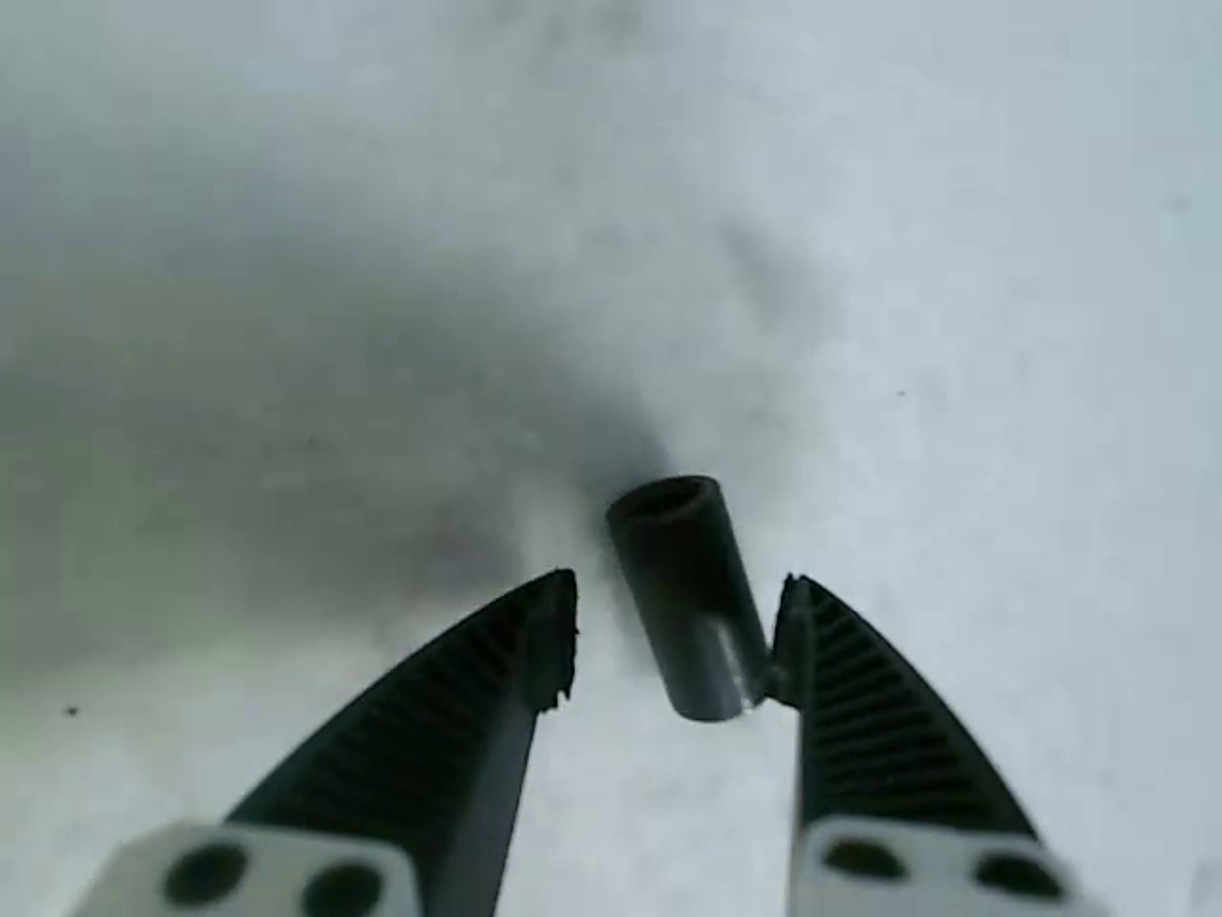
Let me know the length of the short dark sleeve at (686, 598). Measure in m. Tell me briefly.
At its longest, the short dark sleeve at (686, 598) measures roughly 0.034 meters.

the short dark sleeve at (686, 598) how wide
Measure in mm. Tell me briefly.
Side to side, the width of the short dark sleeve at (686, 598) is about 16 millimeters.

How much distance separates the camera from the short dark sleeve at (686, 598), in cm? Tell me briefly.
In camera coordinates, the short dark sleeve at (686, 598) has a depth of 11.7 centimeters.

